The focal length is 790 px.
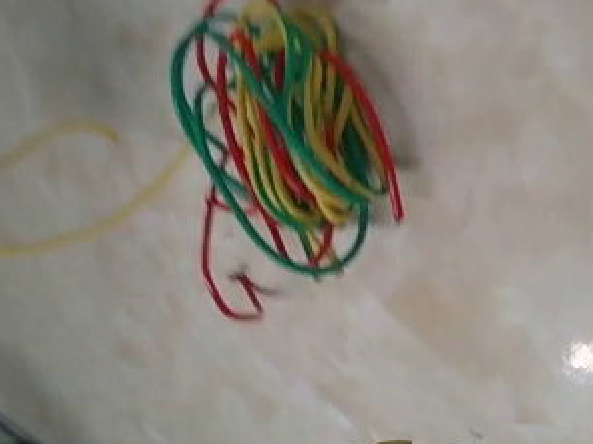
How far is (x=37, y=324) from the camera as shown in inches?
20.79

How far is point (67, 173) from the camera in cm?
45.0

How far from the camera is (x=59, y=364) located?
514 millimetres

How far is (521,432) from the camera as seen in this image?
0.779 feet

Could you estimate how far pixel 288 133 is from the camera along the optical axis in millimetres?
243

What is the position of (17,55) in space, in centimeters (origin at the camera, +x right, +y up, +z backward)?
(-15.7, 9.5, -47.0)

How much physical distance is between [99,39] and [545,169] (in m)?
0.254

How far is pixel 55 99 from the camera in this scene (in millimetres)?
443

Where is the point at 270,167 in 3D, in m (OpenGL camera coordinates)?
(-0.008, 0.018, -0.265)

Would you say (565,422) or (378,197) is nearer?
(565,422)

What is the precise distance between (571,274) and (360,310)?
0.091 metres

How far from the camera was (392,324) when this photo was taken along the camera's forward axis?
0.894 feet

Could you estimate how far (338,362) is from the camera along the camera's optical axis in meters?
0.300

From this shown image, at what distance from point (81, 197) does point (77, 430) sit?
0.158 meters

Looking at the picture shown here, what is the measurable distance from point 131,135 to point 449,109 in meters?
0.196

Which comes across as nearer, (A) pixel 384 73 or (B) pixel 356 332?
(A) pixel 384 73

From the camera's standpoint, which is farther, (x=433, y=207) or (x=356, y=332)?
(x=356, y=332)
